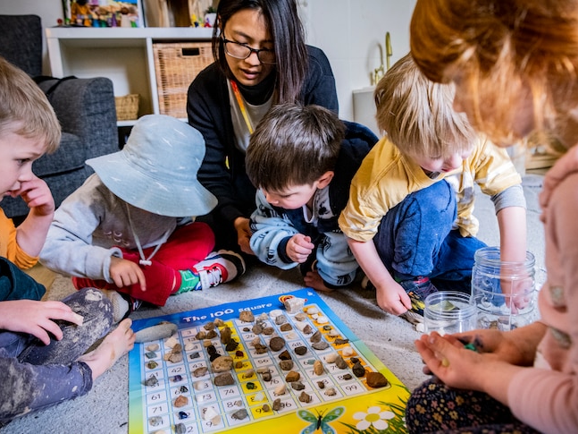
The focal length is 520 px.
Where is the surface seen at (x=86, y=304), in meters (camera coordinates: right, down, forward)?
(-0.40, 0.17, 1.07)

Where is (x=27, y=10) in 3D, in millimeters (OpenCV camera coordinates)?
(-1209, -956, 2492)

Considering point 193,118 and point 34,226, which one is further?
point 193,118

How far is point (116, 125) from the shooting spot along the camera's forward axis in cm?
206

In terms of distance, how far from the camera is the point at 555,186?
451 mm

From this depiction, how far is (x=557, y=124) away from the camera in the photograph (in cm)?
47

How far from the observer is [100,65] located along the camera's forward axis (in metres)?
2.59

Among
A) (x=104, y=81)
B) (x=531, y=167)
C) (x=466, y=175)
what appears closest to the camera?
(x=466, y=175)

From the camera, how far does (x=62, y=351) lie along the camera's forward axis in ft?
3.31

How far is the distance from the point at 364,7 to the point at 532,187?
4.18 feet

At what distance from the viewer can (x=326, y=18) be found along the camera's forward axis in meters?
2.63

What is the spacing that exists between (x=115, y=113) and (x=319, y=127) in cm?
111

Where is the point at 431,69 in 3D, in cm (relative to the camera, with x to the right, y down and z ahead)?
(15, -15, 53)

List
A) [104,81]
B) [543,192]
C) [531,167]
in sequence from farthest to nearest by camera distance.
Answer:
1. [531,167]
2. [104,81]
3. [543,192]

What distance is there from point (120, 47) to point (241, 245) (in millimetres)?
1573

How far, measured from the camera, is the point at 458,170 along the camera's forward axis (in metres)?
1.13

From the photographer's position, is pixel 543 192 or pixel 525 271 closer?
pixel 543 192

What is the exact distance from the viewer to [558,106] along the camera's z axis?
17.9 inches

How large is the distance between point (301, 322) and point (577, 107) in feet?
2.65

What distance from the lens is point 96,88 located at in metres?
1.91

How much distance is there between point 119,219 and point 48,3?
5.41 feet

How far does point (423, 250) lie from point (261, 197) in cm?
46
